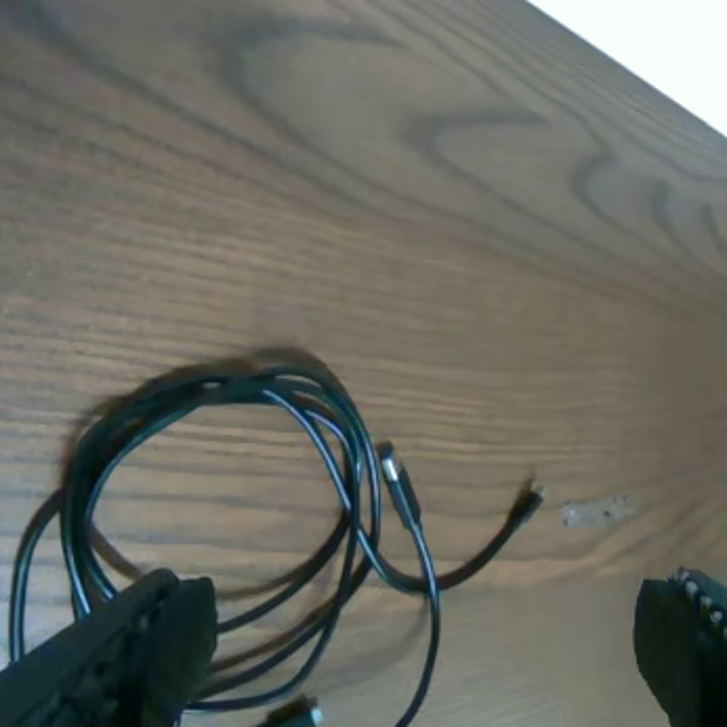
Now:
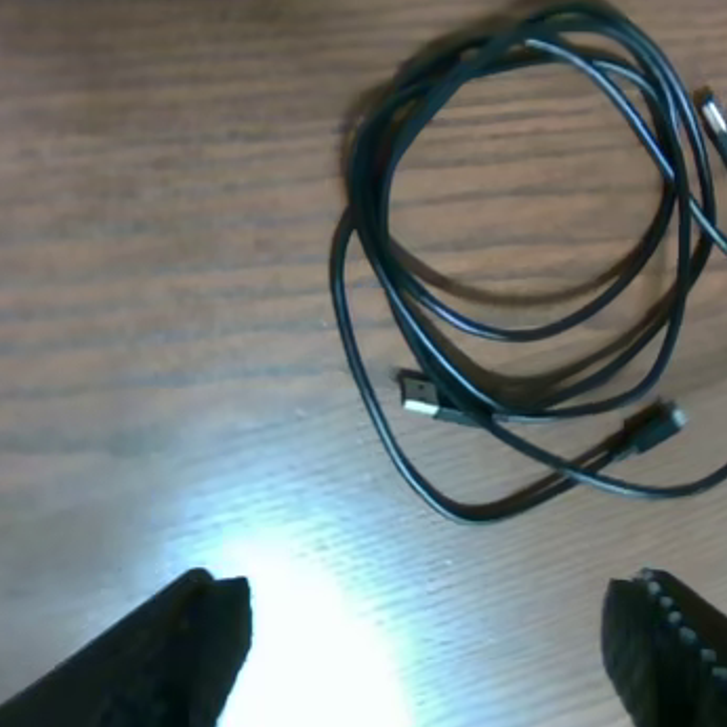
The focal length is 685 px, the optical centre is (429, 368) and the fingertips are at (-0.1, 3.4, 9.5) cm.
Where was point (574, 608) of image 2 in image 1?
out of view
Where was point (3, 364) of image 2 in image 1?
out of view
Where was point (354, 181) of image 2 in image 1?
[72, 471]
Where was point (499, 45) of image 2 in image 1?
[234, 387]
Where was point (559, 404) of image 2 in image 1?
[213, 696]
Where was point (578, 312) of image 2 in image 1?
[249, 612]
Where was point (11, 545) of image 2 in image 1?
out of view
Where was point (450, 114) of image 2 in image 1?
[178, 428]
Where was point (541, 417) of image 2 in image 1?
[193, 708]
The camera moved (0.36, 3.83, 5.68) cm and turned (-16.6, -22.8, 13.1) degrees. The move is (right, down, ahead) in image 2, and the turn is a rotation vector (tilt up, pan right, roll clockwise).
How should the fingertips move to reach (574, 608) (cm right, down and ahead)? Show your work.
Match in image 1: out of view, so can't triangulate
Estimated depth ~ 29.0 cm
Right of the camera = (x - centre x) * depth / focal length = (574 - 429) * 29.0 / 685 = 6.1 cm
Down from the camera = (y - centre y) * depth / focal length = (608 - 368) * 29.0 / 685 = 10.2 cm
From the fingertips = (right, down, depth) - fingertips = (6.1, 10.2, 29.0) - (-0.1, 3.4, 9.5) = (6.2, 6.8, 19.5) cm
Would closing now pinch that exact spot? no
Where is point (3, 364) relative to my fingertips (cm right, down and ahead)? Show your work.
Match in image 1: out of view, so can't triangulate
Estimated depth ~ 20.4 cm
Right of the camera = (x - centre x) * depth / focal length = (3 - 429) * 20.4 / 685 = -12.7 cm
Down from the camera = (y - centre y) * depth / focal length = (364 - 368) * 20.4 / 685 = -0.1 cm
From the fingertips = (right, down, depth) - fingertips = (-12.7, -0.1, 20.4) - (-0.1, 3.4, 9.5) = (-12.6, -3.5, 10.9) cm
Would closing now pinch that exact spot? no
